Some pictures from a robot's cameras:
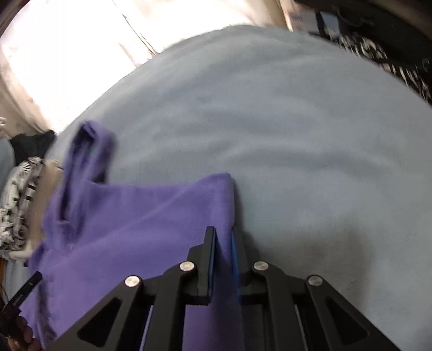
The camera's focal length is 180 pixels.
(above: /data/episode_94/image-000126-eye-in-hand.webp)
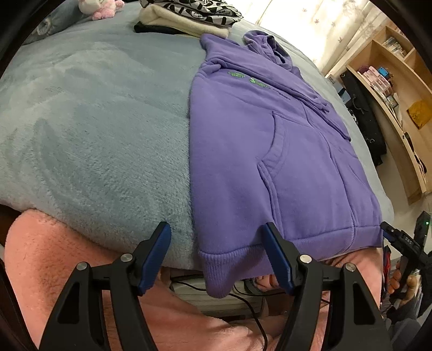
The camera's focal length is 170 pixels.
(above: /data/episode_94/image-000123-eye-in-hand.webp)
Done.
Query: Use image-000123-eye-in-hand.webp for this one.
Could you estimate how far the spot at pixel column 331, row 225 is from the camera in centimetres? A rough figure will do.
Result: The depth of the spot at pixel column 331, row 225 is 15 cm.
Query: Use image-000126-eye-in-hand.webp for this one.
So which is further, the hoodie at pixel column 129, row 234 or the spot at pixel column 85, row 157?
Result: Looking at the hoodie at pixel column 129, row 234 and the spot at pixel column 85, row 157, the one further back is the spot at pixel column 85, row 157.
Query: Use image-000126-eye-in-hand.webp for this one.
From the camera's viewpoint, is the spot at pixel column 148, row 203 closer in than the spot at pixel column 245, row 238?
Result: no
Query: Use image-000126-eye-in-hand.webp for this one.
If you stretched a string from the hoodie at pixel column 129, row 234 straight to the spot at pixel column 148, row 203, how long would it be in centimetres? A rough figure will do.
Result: The distance of the hoodie at pixel column 129, row 234 from the spot at pixel column 148, row 203 is about 4 cm.
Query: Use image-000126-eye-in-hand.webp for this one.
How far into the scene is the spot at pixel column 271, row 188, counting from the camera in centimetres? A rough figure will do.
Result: The camera is separated from the spot at pixel column 271, row 188 by 14 cm.
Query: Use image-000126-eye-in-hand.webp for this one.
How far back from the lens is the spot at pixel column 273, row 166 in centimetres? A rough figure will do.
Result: The spot at pixel column 273, row 166 has a depth from the camera of 16 cm.
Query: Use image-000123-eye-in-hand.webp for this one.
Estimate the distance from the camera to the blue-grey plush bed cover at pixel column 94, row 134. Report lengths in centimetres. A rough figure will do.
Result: Looking through the camera, the blue-grey plush bed cover at pixel column 94, row 134 is about 11 cm away.
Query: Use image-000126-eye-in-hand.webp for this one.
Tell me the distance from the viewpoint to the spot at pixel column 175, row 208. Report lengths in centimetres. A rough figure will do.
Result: The camera sees the spot at pixel column 175, row 208 at a depth of 15 cm.
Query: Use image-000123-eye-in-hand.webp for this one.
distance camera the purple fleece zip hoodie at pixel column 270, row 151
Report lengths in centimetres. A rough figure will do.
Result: Along the camera's viewing axis, the purple fleece zip hoodie at pixel column 270, row 151 is 16 cm out.
